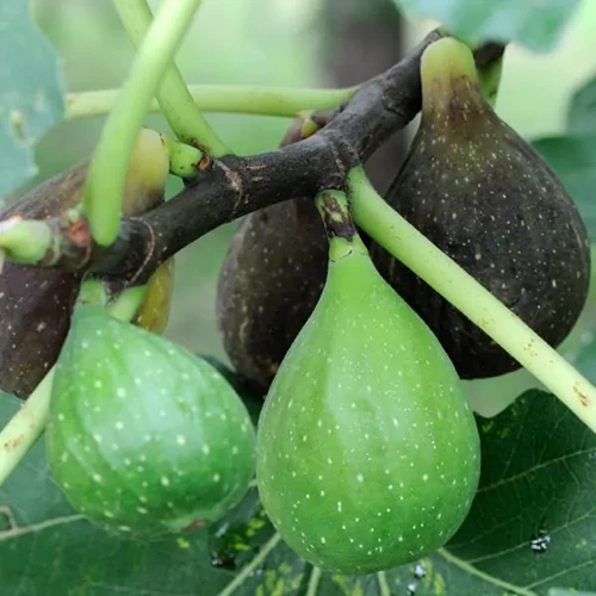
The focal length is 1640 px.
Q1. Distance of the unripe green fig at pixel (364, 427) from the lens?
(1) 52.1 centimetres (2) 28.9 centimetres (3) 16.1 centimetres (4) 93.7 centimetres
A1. 2

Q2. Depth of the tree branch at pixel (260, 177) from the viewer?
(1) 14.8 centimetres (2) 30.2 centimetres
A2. 2

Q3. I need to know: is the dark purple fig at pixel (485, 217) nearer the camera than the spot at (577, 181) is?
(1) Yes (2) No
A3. 1

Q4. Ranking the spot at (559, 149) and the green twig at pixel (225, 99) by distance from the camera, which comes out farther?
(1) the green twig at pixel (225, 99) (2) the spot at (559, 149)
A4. 2

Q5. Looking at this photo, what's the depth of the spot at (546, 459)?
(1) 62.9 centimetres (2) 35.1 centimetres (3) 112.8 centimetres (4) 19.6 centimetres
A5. 2

